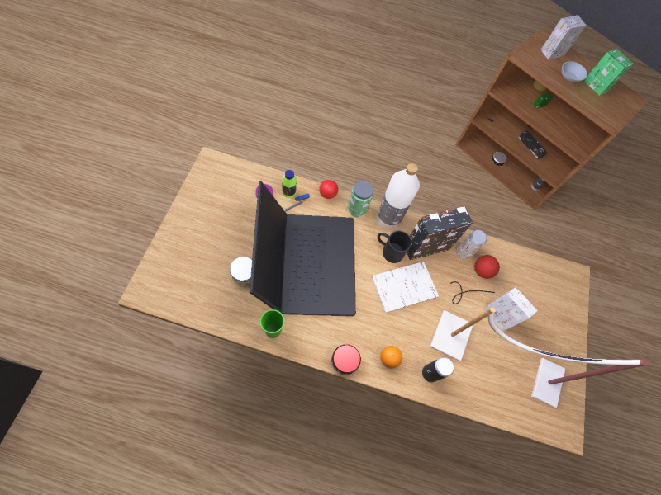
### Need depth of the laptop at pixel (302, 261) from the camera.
1.38 metres

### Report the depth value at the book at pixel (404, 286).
1.38 metres

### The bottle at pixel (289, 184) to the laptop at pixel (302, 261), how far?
0.26 metres

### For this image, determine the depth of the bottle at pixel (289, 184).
1.41 metres

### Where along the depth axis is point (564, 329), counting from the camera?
1.38 metres

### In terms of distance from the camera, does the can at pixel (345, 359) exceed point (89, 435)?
no

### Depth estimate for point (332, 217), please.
1.45 metres

